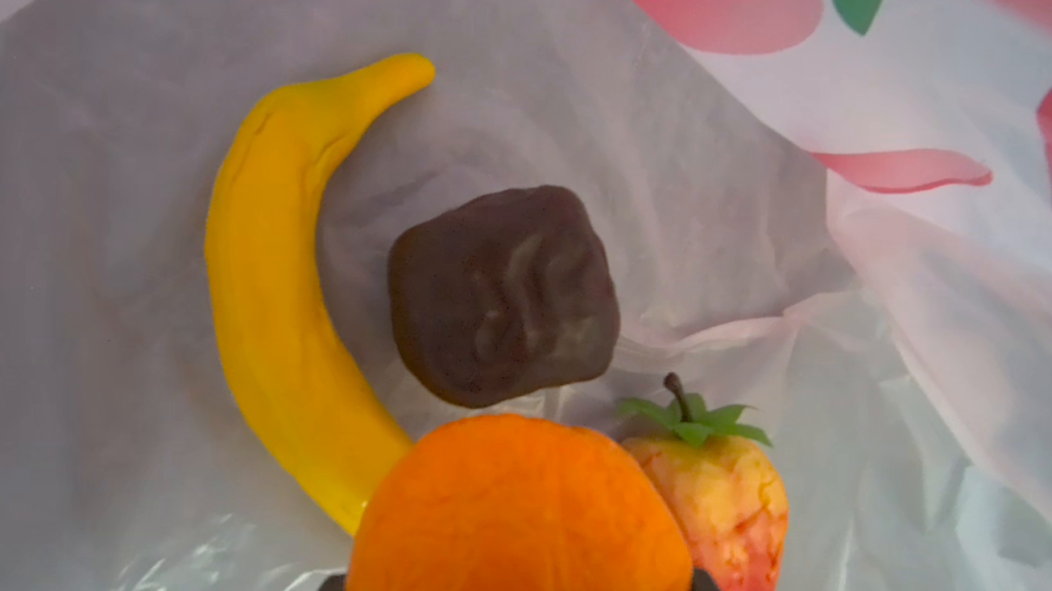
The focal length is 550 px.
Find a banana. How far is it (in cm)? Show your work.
Position in the image: (314, 411)
Edge pixels: (299, 482), (324, 80)
Span in pixels = √((324 − 299)² + (482 − 80)²) = 403 px
Physical span ≈ 9.8 cm
Distance from the camera = focal length × physical span / span in pixels = 550 × 9.8 / 403 = 13.4 cm
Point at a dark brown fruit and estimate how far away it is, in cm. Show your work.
Position in the image: (497, 274)
Edge pixels: (393, 325), (607, 269)
Span in pixels = √((607 − 393)² + (325 − 269)²) = 221 px
Physical span ≈ 5.6 cm
Distance from the camera = focal length × physical span / span in pixels = 550 × 5.6 / 221 = 13.9 cm
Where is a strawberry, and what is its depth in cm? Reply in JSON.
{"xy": [706, 464], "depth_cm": 16.0}
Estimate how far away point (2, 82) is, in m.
0.136
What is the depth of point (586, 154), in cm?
19.5
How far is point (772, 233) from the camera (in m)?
0.224
